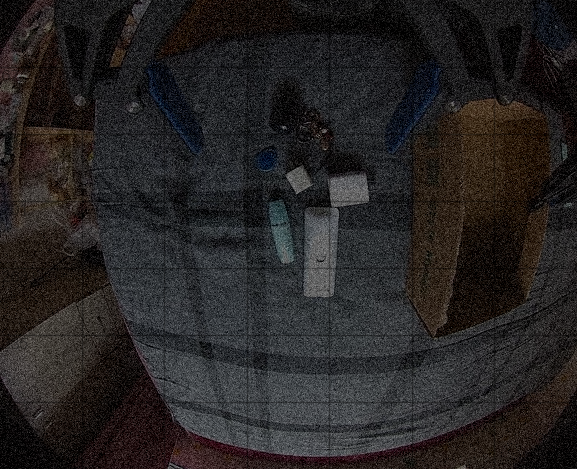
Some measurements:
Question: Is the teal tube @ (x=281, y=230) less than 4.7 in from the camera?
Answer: no

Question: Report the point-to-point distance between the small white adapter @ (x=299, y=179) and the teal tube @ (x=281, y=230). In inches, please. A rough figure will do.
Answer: 3

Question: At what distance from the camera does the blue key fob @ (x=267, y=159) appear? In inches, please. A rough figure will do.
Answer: 11

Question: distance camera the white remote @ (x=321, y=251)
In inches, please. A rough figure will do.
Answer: 12

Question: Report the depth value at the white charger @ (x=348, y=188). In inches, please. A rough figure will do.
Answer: 11

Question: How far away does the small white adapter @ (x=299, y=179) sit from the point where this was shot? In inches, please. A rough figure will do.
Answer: 11

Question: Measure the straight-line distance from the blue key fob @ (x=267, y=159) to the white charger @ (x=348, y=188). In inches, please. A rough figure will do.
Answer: 4

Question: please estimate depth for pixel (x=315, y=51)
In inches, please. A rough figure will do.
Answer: 10

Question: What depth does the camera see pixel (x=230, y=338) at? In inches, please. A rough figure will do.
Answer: 14

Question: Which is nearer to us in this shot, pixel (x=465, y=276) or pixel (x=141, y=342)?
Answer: pixel (x=465, y=276)

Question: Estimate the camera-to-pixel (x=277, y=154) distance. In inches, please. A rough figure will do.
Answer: 11

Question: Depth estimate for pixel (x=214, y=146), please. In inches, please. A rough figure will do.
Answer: 11

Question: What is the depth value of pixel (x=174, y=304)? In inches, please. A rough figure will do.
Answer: 14

